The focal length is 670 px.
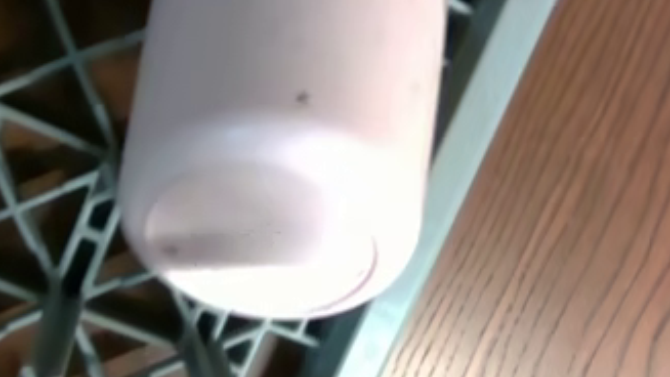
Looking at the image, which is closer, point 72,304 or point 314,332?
point 72,304

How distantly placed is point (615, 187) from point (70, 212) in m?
0.225

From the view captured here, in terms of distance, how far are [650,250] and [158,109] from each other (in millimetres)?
257

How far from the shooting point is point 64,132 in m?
0.216

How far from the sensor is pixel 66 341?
0.191 m

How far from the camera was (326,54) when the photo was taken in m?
0.121

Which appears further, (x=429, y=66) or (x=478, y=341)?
(x=478, y=341)

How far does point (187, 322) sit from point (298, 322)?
42 mm

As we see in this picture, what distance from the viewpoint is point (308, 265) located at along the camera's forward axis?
0.123m

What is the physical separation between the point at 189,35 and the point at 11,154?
126mm

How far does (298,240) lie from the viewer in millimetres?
120

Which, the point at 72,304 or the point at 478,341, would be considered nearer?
the point at 72,304

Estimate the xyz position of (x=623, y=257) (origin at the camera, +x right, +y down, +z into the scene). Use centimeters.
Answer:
(12.5, 3.1, 30.7)

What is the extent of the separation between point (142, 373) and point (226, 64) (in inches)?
6.00

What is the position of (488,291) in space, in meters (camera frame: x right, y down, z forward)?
(0.064, 0.044, 0.289)

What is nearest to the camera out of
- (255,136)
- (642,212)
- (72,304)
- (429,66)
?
(255,136)

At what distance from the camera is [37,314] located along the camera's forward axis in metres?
0.216

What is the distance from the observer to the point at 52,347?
18.9cm

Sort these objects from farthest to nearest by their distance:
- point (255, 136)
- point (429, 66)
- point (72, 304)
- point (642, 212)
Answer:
point (642, 212), point (72, 304), point (429, 66), point (255, 136)

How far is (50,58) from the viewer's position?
22.2cm

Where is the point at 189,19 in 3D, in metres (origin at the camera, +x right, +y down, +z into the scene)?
(-0.029, -0.033, 0.129)

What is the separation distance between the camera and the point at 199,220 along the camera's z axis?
0.120 metres
